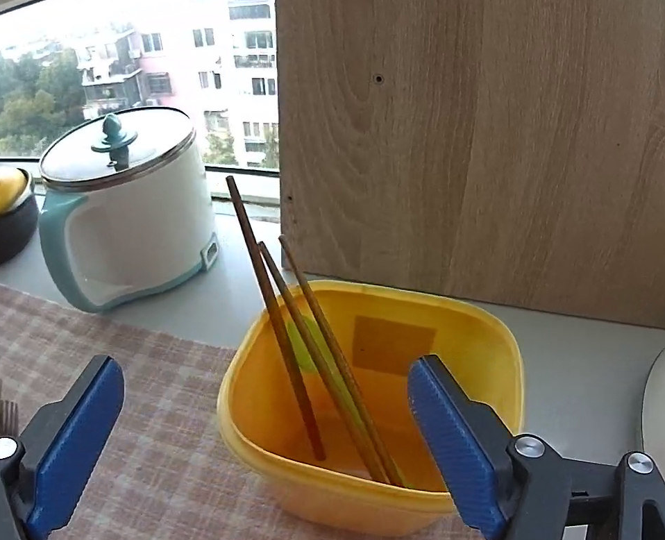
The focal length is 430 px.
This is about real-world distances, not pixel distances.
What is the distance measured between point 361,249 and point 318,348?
0.653ft

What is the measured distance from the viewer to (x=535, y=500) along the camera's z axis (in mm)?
65

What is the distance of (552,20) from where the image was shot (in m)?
0.265

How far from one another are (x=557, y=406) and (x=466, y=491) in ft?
1.037

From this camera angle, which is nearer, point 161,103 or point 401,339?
point 401,339

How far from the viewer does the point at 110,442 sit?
11.67 inches

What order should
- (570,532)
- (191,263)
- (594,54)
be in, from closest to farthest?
(570,532) < (594,54) < (191,263)

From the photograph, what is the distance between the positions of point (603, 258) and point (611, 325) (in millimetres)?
88

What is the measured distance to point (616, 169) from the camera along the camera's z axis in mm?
316

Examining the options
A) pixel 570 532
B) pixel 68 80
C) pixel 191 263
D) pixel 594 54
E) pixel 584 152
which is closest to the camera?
pixel 570 532

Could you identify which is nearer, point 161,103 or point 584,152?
point 584,152

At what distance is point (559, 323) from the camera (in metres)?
0.403

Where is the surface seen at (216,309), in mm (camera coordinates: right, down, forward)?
(-114, 40, 412)

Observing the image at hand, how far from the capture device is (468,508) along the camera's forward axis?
78 mm

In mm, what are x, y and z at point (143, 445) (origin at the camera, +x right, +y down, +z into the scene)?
(-146, 145, 299)

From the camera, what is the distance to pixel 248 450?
171mm

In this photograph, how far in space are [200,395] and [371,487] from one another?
0.223m

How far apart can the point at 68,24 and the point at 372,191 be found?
47.9 centimetres

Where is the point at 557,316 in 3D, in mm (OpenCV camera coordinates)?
(242, 51, 410)

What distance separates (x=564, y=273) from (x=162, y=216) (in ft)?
1.297

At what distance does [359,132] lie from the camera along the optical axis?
35.7 centimetres

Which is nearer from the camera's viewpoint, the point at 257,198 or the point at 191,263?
the point at 191,263

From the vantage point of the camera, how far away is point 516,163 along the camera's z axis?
0.340 meters
